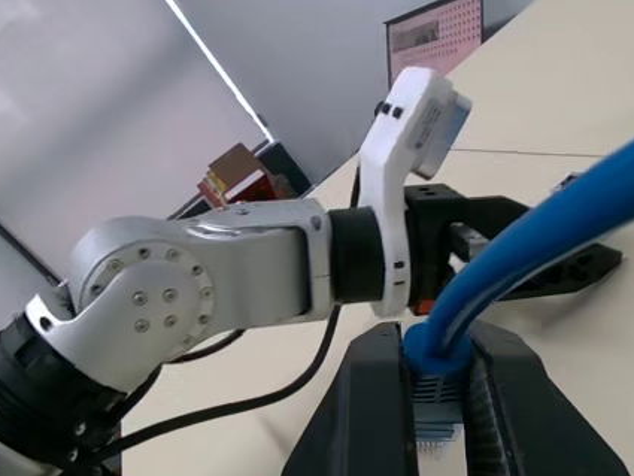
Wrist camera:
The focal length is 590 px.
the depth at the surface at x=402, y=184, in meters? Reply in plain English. The depth is 0.259 m.
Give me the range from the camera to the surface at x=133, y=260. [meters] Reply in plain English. Close to 0.236 m.
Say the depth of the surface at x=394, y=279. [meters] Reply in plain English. 0.262 m.
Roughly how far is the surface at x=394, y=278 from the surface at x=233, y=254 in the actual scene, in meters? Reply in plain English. Around 0.071 m.
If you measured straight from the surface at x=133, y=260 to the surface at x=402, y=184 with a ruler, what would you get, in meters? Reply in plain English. Straight line: 0.115 m.
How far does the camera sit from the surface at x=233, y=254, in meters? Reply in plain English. The surface at x=233, y=254 sits about 0.254 m away.
